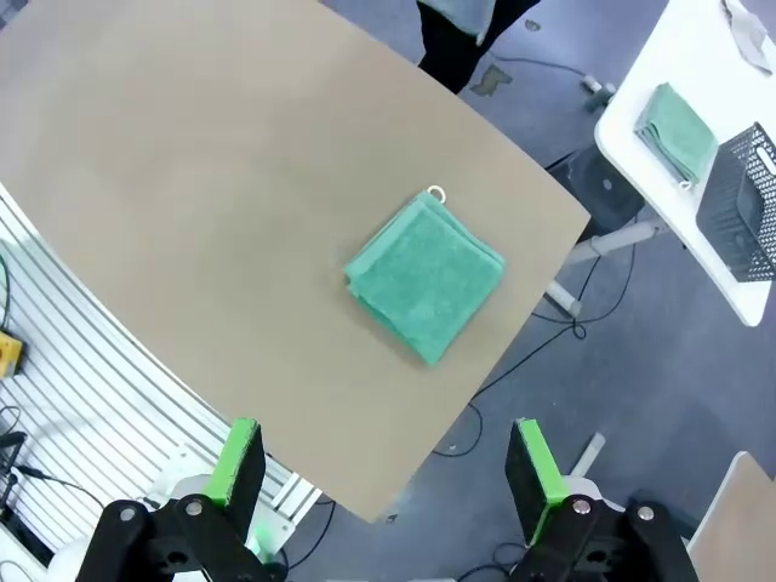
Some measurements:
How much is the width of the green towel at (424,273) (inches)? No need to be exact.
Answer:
7 in wide.
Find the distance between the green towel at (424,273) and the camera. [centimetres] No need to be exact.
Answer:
The camera is 59 cm from the green towel at (424,273).
